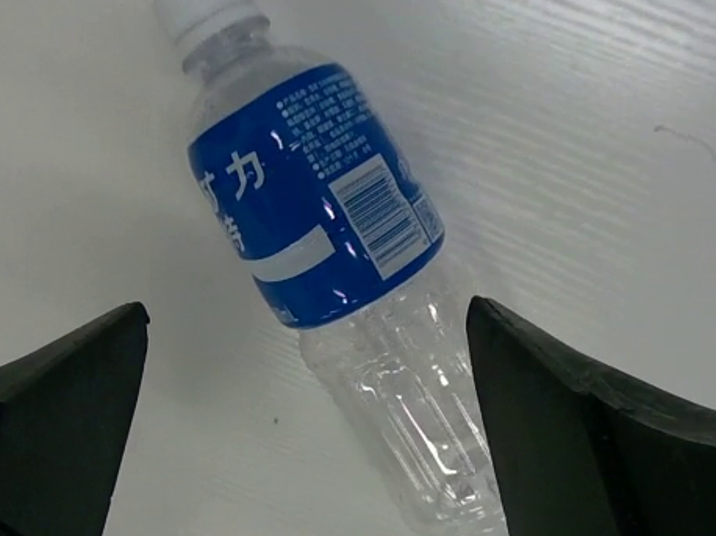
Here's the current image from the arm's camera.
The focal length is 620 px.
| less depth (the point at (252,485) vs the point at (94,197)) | the point at (94,197) |
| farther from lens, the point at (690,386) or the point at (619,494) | the point at (690,386) |
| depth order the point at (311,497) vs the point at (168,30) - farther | the point at (311,497) |
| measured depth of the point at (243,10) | 22.4 centimetres |
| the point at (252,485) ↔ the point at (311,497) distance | 2.8 centimetres |
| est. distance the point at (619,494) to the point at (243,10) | 20.6 centimetres |
